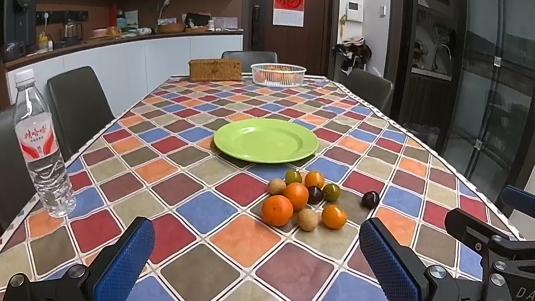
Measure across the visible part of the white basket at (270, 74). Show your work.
Actual span ≈ 23.8 cm
Edge pixels: (252, 75), (304, 75)
Span in the image = 304 − 252 = 52 px
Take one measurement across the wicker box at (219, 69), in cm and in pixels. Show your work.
Actual span ≈ 24.6 cm
Edge pixels: (190, 70), (241, 69)
Span in the image = √((241 − 190)² + (70 − 69)²) = 51 px
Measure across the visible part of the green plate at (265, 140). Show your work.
Actual span ≈ 21.9 cm
Edge pixels: (214, 140), (317, 140)
Span in the image = 317 − 214 = 103 px
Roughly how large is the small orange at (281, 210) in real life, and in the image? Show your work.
Actual span ≈ 4.1 cm
Edge pixels: (261, 210), (293, 210)
Span in the image = 293 − 261 = 32 px
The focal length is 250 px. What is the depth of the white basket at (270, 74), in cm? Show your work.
Depth = focal length × actual span ÷ span in the image = 250 × 23.8 ÷ 52 = 114.4 cm
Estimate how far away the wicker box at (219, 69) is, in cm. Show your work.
Depth = focal length × actual span ÷ span in the image = 250 × 24.6 ÷ 51 = 120.6 cm
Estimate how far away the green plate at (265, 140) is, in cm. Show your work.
Depth = focal length × actual span ÷ span in the image = 250 × 21.9 ÷ 103 = 53.2 cm
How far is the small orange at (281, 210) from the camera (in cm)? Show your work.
Depth = focal length × actual span ÷ span in the image = 250 × 4.1 ÷ 32 = 32.0 cm
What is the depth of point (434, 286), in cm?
5.7
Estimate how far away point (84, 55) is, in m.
1.079
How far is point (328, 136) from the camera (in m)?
0.596
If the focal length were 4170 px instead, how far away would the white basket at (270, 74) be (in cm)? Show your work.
Depth = focal length × actual span ÷ span in the image = 4170 × 23.8 ÷ 52 = 1908.6 cm
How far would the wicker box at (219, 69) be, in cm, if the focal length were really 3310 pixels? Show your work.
Depth = focal length × actual span ÷ span in the image = 3310 × 24.6 ÷ 51 = 1596.6 cm
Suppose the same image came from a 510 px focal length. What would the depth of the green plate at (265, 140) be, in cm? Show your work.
Depth = focal length × actual span ÷ span in the image = 510 × 21.9 ÷ 103 = 108.4 cm
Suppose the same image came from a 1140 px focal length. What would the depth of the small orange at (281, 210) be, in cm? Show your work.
Depth = focal length × actual span ÷ span in the image = 1140 × 4.1 ÷ 32 = 146.1 cm
